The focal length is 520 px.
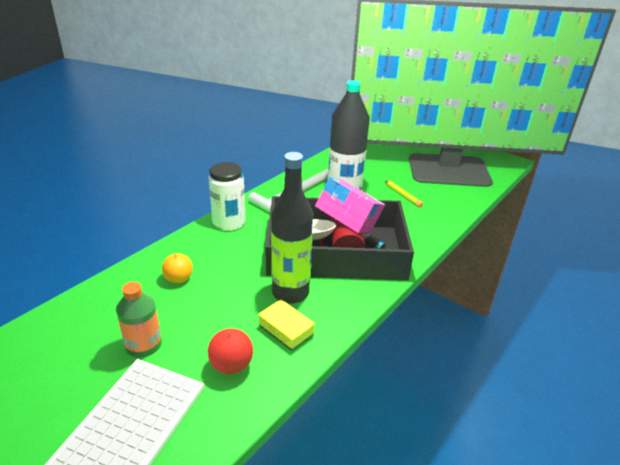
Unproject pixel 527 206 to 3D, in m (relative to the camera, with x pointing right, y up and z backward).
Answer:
(1.085, 0.127, -2.605)

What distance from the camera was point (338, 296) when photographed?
103.9 cm

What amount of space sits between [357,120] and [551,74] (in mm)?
550

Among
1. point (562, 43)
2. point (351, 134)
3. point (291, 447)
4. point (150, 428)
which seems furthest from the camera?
point (291, 447)

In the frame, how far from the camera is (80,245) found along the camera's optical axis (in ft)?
7.223

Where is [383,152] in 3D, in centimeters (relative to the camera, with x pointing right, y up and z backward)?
(22.4, 24.4, -158.7)

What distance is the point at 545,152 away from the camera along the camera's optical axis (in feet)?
4.756

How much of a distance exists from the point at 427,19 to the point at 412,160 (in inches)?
15.69

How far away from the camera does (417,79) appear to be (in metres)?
1.355

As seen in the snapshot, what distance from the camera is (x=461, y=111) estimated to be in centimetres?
139.7

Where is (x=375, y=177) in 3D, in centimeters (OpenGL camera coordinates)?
(18.2, 15.4, -145.4)

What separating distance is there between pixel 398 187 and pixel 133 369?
0.826 m

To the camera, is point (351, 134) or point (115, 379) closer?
point (115, 379)

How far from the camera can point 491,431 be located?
1.534 metres

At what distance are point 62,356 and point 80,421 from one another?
0.479 ft

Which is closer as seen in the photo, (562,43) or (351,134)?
(351,134)

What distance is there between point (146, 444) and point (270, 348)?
26.6 cm

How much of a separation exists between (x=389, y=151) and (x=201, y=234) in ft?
2.244

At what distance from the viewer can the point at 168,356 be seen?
2.930 feet

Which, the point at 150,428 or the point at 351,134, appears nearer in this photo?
the point at 150,428

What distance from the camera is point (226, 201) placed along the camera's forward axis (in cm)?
115.8

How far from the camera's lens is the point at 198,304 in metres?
1.002

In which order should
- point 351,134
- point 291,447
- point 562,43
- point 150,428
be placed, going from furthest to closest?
point 291,447 > point 562,43 > point 351,134 > point 150,428
